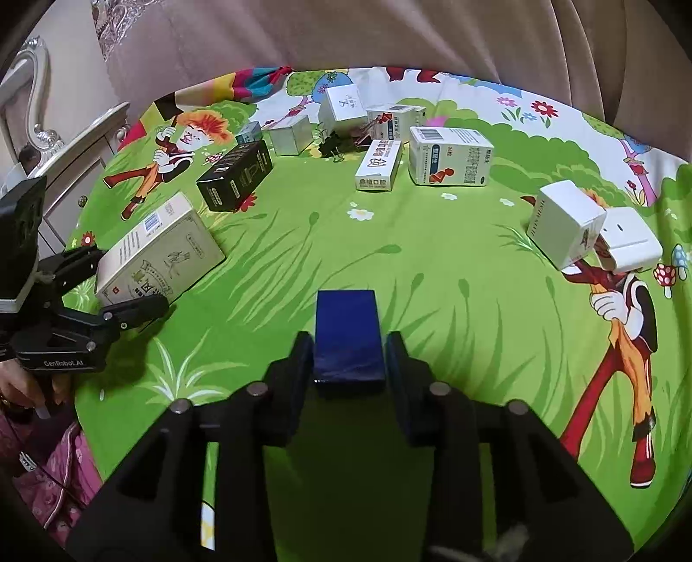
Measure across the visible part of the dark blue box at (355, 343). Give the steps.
Real size ~ 2.8 cm
Endpoints: (314, 344), (382, 343)
Size in the image = sqrt((382 - 314)**2 + (344 - 343)**2) = 68 px
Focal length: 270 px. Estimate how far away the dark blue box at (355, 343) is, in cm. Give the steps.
Distance from the camera = focal length * real size / size in the image = 270 * 2.8 / 68 = 11.1 cm
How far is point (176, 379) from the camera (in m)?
0.127
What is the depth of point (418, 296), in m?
0.144
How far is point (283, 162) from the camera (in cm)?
29.1
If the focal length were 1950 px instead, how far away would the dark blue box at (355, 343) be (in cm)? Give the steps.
Distance from the camera = focal length * real size / size in the image = 1950 * 2.8 / 68 = 80.3 cm
